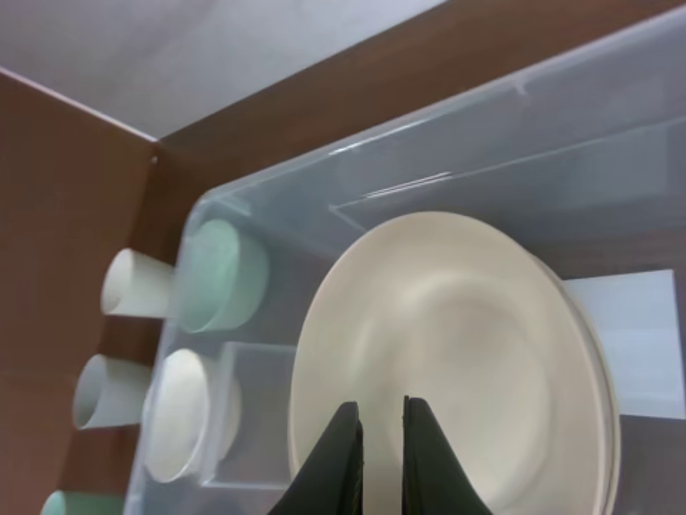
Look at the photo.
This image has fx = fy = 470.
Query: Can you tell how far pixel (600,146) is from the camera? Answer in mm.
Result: The camera is 179 mm from pixel (600,146).
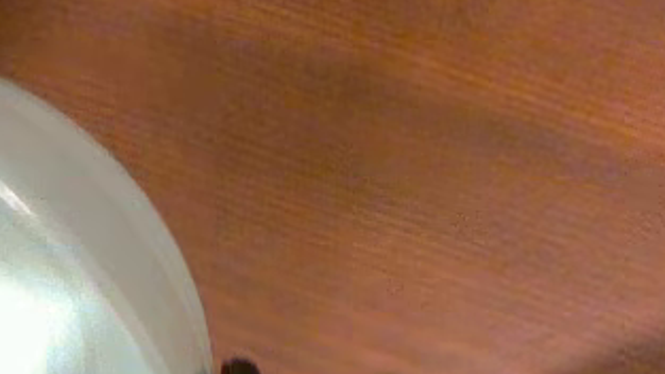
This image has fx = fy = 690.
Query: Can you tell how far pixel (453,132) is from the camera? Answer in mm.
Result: The camera is 212 mm from pixel (453,132).
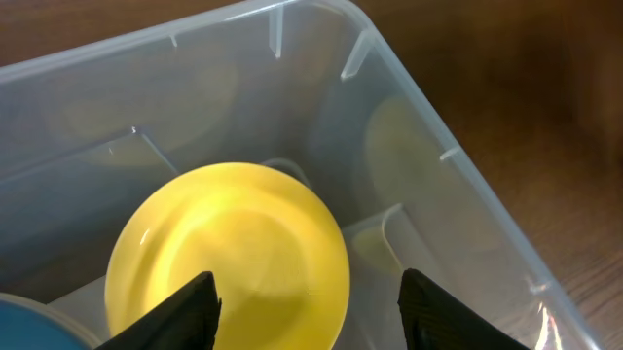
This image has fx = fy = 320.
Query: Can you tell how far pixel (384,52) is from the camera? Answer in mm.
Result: The camera is 129 mm from pixel (384,52).
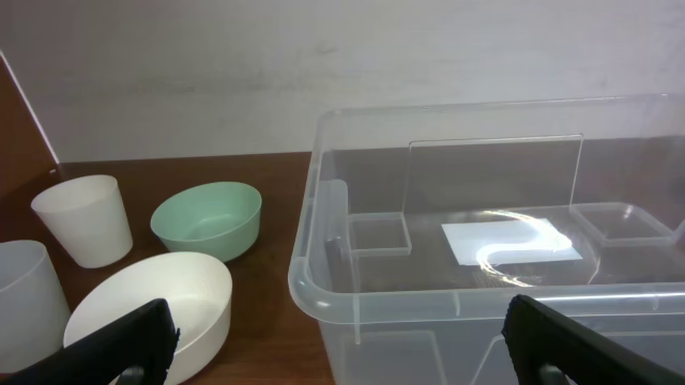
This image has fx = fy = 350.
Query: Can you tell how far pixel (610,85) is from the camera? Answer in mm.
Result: The camera is 570 mm from pixel (610,85).
